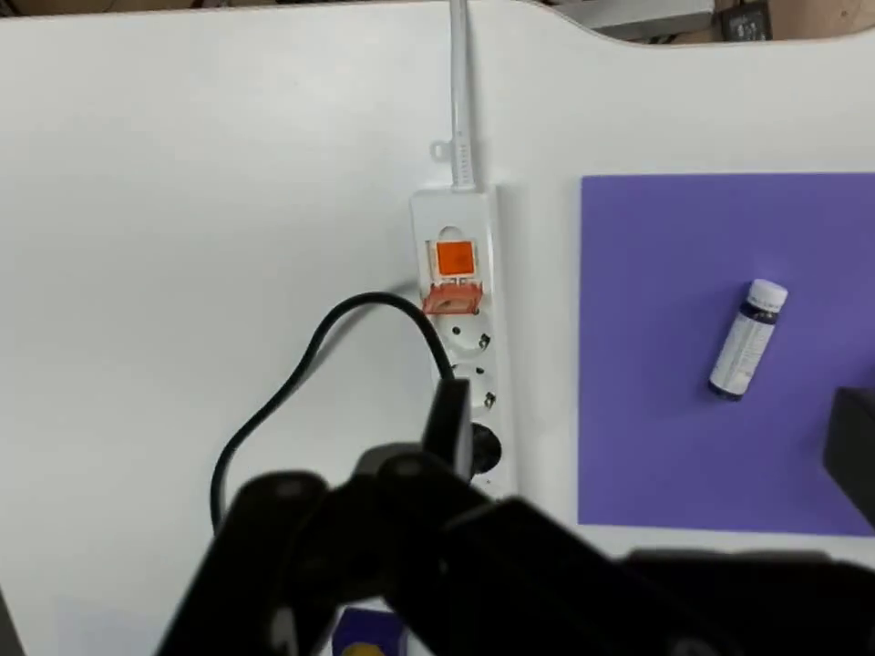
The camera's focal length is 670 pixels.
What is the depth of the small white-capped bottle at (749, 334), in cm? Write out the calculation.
Real size ≈ 7.9 cm
Endpoints: (722, 395), (773, 282)
Size in the image = √((773 − 722)² + (395 − 282)²) = 124 px
Distance from the camera = focal length × real size / size in the image = 670 × 7.9 / 124 = 42.7 cm
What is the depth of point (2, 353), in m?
0.497
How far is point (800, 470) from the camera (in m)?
0.470
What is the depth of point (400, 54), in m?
0.397
